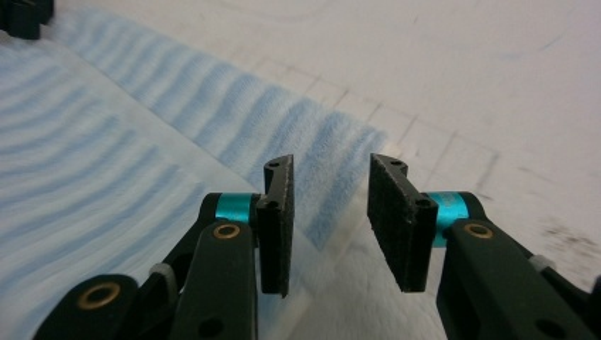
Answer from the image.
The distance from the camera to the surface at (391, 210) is 8.4 cm.
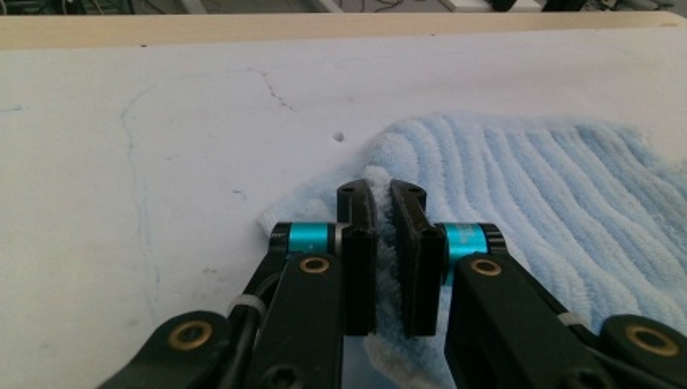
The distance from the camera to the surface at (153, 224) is 12.9 cm.
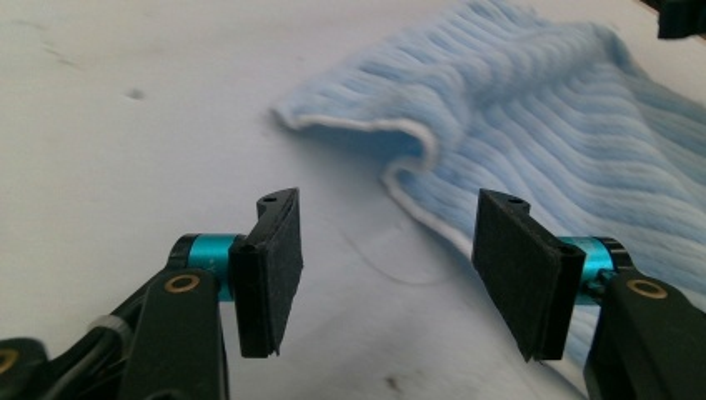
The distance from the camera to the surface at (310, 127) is 17.1 cm.
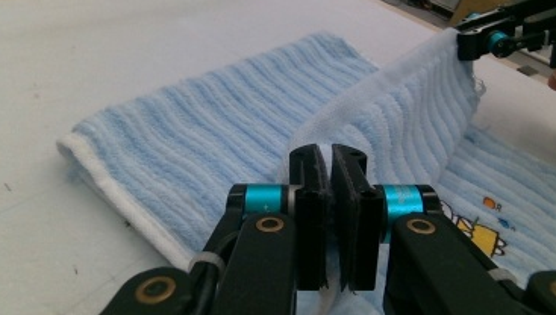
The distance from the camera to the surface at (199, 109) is 22.0 cm.
